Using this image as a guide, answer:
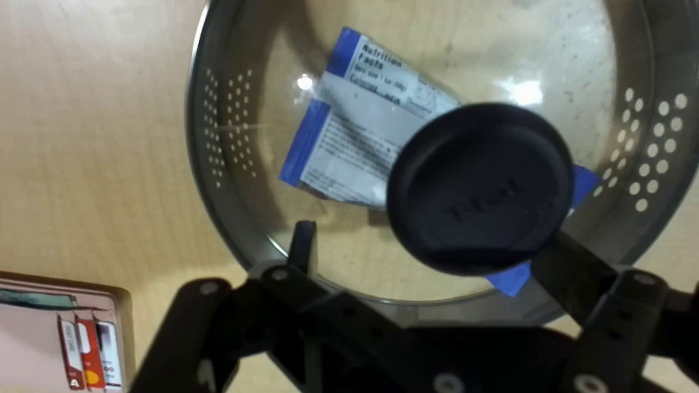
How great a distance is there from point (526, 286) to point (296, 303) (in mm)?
161

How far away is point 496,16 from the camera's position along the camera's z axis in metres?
0.171

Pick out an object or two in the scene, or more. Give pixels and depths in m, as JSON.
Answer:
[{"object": "round black knob", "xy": [480, 185], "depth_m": 0.121}, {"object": "blue-and-white wrapped packet", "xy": [361, 126], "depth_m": 0.172}]

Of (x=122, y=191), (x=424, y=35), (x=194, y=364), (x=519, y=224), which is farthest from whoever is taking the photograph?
(x=122, y=191)

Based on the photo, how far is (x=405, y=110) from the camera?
0.555 ft

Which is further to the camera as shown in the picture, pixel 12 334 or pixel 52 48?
pixel 12 334

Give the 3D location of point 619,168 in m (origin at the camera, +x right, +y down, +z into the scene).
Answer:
(0.131, -0.014, 0.196)

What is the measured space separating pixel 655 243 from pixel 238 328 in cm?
21.7

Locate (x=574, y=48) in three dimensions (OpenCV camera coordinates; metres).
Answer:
(0.097, -0.065, 0.175)

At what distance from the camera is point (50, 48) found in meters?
0.176

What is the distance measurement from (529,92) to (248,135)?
13.1cm

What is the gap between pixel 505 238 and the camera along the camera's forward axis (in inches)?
5.01

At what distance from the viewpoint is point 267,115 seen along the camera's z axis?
187 mm

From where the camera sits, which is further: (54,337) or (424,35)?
(54,337)

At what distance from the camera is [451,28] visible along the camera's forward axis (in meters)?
0.172

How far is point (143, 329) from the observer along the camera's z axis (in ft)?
0.773

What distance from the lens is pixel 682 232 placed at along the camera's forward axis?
0.686ft

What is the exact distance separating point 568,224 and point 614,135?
0.159 ft
